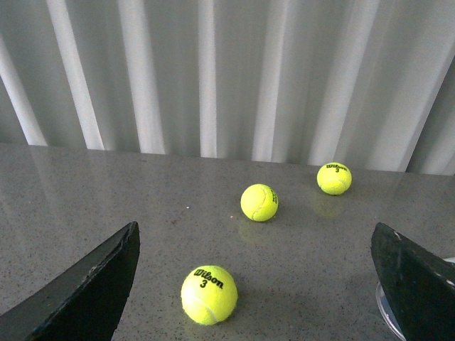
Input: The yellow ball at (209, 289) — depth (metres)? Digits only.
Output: 0.32
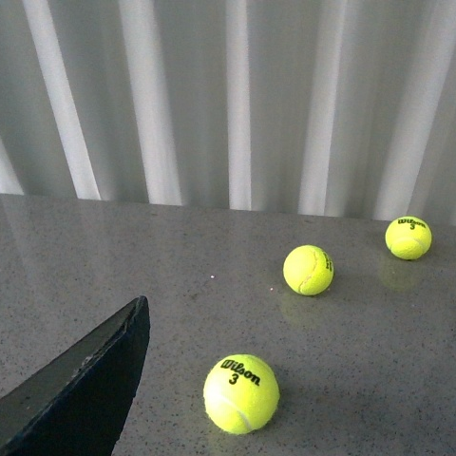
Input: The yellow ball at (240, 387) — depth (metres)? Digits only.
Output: 0.32
